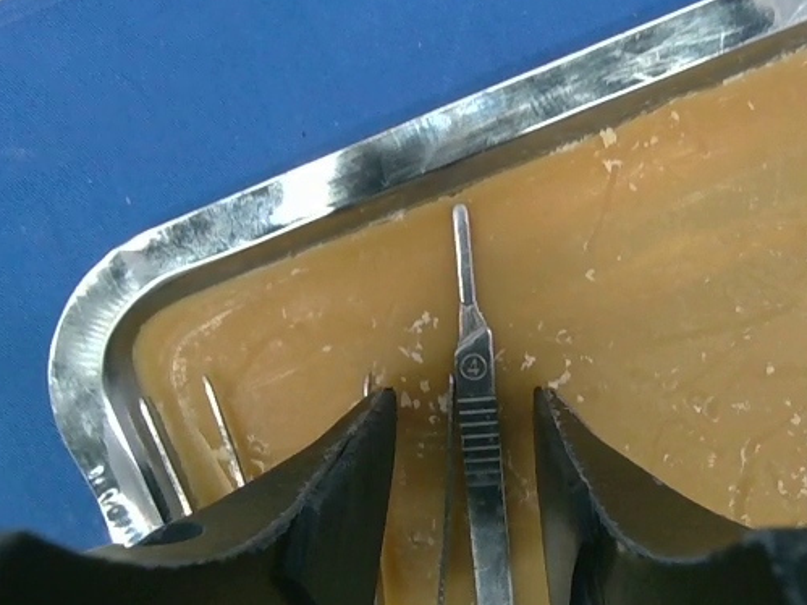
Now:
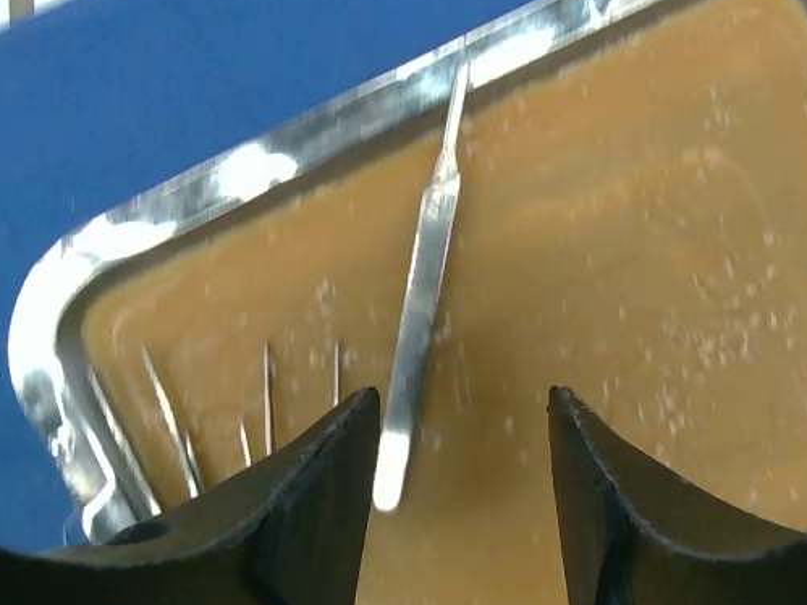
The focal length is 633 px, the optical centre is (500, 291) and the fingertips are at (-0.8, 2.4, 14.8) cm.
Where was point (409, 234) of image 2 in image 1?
[531, 260]
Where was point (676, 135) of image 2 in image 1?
out of view
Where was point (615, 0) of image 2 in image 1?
out of view
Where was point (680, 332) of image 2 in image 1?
out of view
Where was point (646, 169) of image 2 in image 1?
out of view
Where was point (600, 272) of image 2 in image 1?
[750, 321]
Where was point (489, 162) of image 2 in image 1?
[631, 182]
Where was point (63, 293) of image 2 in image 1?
[116, 307]
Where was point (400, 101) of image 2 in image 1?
[532, 100]
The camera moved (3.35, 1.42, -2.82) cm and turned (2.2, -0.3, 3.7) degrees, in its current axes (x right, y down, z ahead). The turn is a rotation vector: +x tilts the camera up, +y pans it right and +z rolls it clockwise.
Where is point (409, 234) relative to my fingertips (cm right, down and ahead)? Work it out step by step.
Match in image 1: (531, 260)
Lens distortion: small
Without the rotation = (531, 260) rotated by (-2.2, 0.3, -3.7) degrees = (533, 282)
Shift in x = 533 - 409 = 124 px
Pixels from centre = 533 - 500 = 33 px
Depth = (focal length * move right - pixels from centre * move ahead) / shift = (633 * 3.35 - 33 * (-2.82)) / 124 = (2120.55 - (-93.06)) / 124 = 2213.61 / 124 = 17.9 cm
Right of the camera = (x - centre x) * depth / focal length = (409 - 500) * 17.9 / 633 = -2.6 cm
Down from the camera = (y - centre y) * depth / focal length = (234 - 291) * 17.9 / 633 = -1.6 cm
Offset = (right, down, depth) - fingertips = (-2.6, -1.6, 17.9) - (-0.8, 2.4, 14.8) = (-1.8, -4.0, 3.1) cm
Is that point where the fingertips would close? no
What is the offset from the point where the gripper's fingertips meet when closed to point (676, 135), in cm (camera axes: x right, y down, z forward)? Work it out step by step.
Match in image 1: out of view, so can't triangulate
Depth ~ 17.9 cm
Right of the camera = (x - centre x) * depth / focal length = (676 - 500) * 17.9 / 633 = 5.0 cm
Down from the camera = (y - centre y) * depth / focal length = (135 - 291) * 17.9 / 633 = -4.4 cm
Offset = (right, down, depth) - fingertips = (5.0, -4.4, 17.9) - (-0.8, 2.4, 14.8) = (5.8, -6.8, 3.1) cm
Is that point where the fingertips would close? no
